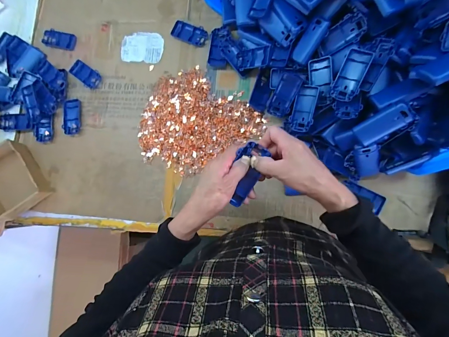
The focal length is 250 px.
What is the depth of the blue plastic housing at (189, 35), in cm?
65.1
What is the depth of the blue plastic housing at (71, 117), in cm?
67.3
